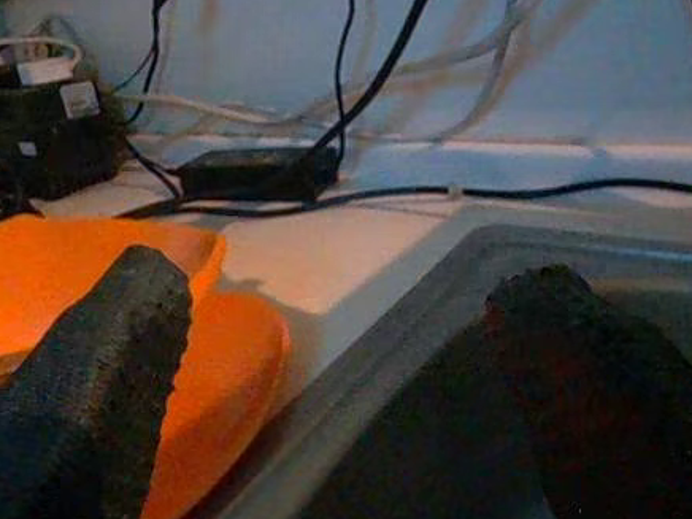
**In terms of depth, which comes first from the camera: the spot at (18, 18) or the spot at (161, 361)?**
The spot at (161, 361).

**How far does the spot at (108, 334) sit from the spot at (97, 176)?**
60.0 cm.

**Determine whether the spot at (108, 334) or the spot at (470, 211) is closer to the camera.**
The spot at (108, 334).

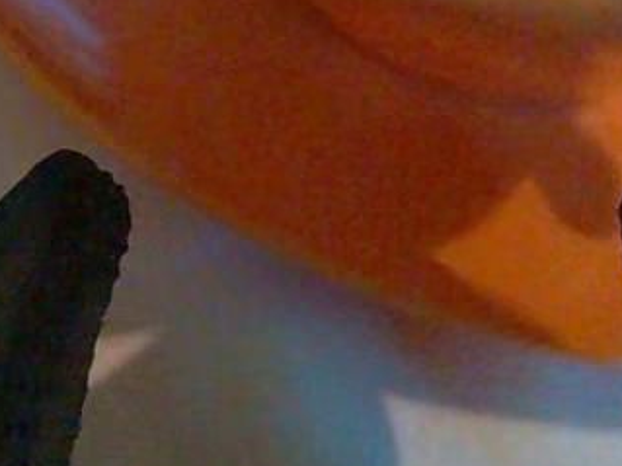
**In terms of depth, which comes first from the camera: the spot at (591, 127) or the spot at (104, 273)?**
The spot at (104, 273).

**How far does the spot at (10, 307) sit from the spot at (90, 279)?**
1.7 cm.

**Determine whether the spot at (28, 258) or the spot at (445, 392) is closer to the camera.**
The spot at (28, 258).

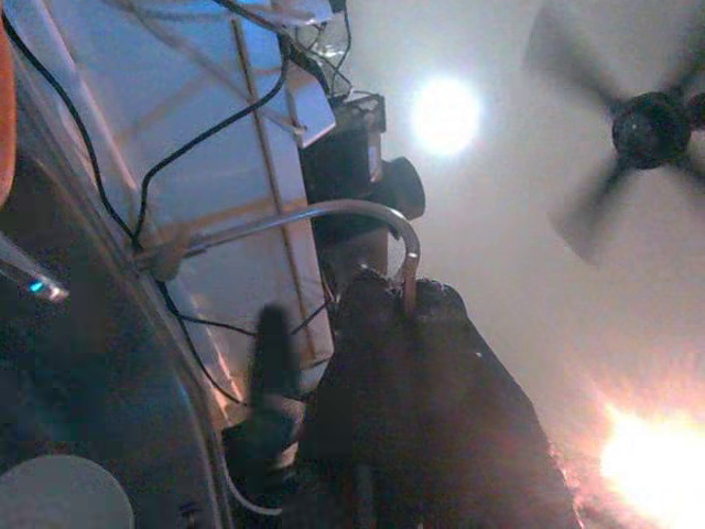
**In terms of depth, which comes first from the camera: the spot at (213, 282) or the spot at (86, 226)?**
The spot at (86, 226).

**How far does the spot at (266, 177) sit from the spot at (213, 282)?**
19.1 cm.

**Determine whether the spot at (192, 293) or the spot at (95, 261) is closer to the camera.**
The spot at (95, 261).

